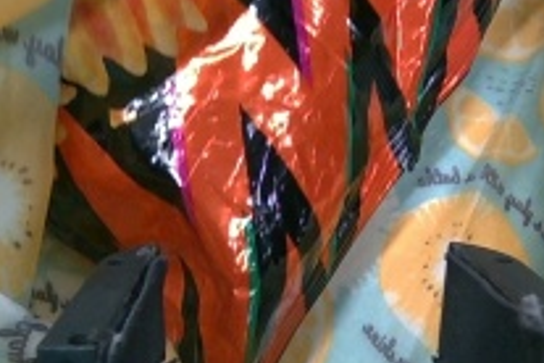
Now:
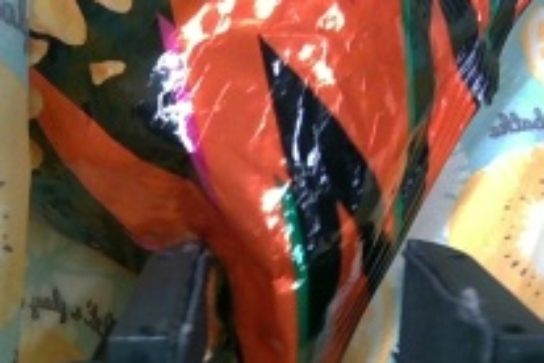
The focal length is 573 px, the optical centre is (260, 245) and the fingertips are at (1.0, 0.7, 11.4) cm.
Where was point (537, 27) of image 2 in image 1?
[459, 104]
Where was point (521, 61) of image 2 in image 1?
[446, 129]
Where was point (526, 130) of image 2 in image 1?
[446, 183]
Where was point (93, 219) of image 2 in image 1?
[89, 231]
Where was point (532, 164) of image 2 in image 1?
[448, 210]
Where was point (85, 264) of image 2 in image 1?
[75, 264]
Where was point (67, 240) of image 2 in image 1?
[61, 244]
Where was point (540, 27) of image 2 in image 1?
[461, 104]
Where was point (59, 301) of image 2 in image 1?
[51, 293]
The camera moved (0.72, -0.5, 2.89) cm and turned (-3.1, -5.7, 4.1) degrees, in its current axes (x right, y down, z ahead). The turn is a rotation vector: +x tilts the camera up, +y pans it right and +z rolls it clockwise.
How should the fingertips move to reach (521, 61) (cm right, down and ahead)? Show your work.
Match in image 1: (446, 129)
Lens distortion: small, but the point shifts too little to triangulate reliably
Estimated depth ≈ 14.5 cm
Right of the camera = (x - centre x) * depth / focal length = (521 - 260) * 14.5 / 573 = 6.6 cm
Down from the camera = (y - centre y) * depth / focal length = (61 - 245) * 14.5 / 573 = -4.7 cm
From the fingertips = (right, down, depth) - fingertips = (6.6, -4.7, 14.5) - (1.0, 0.7, 11.4) = (5.6, -5.4, 3.1) cm
If I closed now, would that point be between the fingertips? no
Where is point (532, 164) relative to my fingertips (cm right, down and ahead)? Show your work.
Match in image 1: (448, 210)
Lens distortion: small
With the camera's turn undone = (448, 210) rotated by (3.1, 5.7, -4.1) degrees = (510, 161)
Parallax in x = 510 - 532 = -22 px
Pixels from centre = 510 - 260 = 250 px
Depth = (focal length * move right - pixels from centre * move ahead) / parallax = (573 * 0.72 - 250 * 2.89) / (-22) = (412.56 - 722.5) / (-22) = -309.94 / (-22) = 14.1 cm
Right of the camera = (x - centre x) * depth / focal length = (532 - 260) * 14.1 / 573 = 6.7 cm
Down from the camera = (y - centre y) * depth / focal length = (164 - 245) * 14.1 / 573 = -2.0 cm
From the fingertips = (right, down, depth) - fingertips = (6.7, -2.0, 14.1) - (1.0, 0.7, 11.4) = (5.7, -2.7, 2.7) cm
If I closed now, would that point be between the fingertips? no
